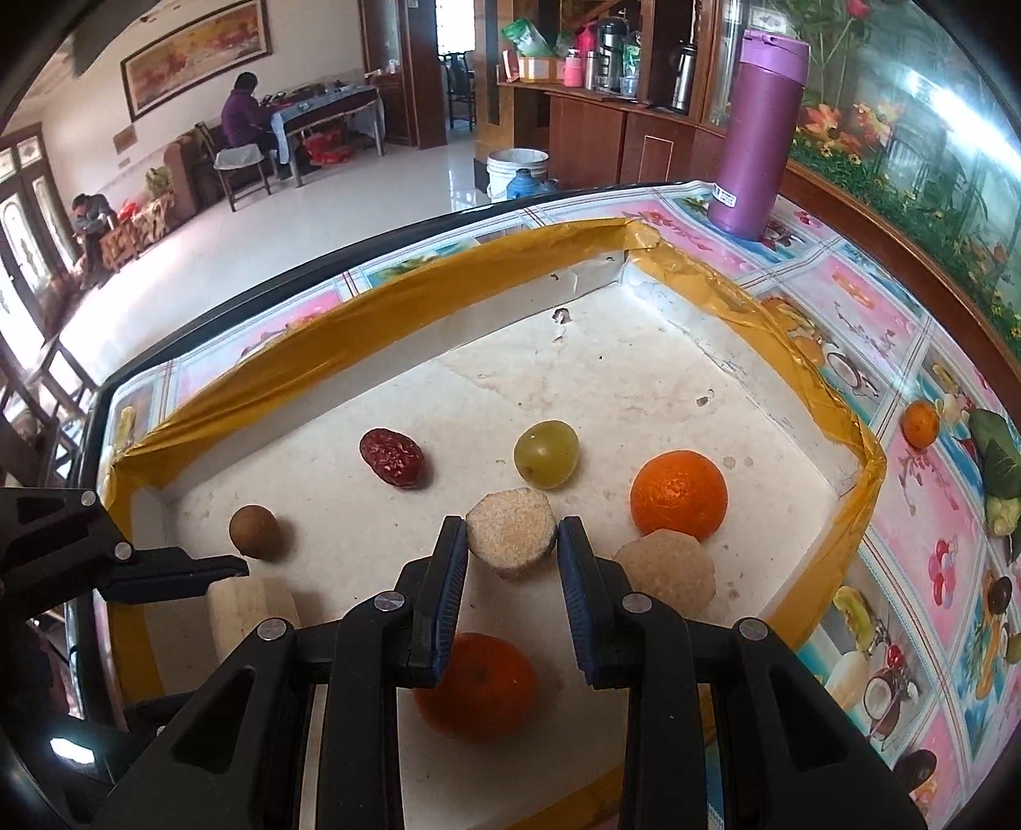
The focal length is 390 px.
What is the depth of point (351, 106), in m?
2.247
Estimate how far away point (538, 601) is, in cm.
12.4
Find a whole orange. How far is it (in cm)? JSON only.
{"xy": [678, 486], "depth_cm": 11.7}
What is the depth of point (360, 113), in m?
2.661
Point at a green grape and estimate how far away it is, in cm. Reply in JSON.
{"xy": [546, 454], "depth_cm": 13.6}
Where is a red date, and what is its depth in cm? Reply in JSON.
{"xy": [391, 457], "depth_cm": 14.1}
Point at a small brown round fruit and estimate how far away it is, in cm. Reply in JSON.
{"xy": [254, 532], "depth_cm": 11.7}
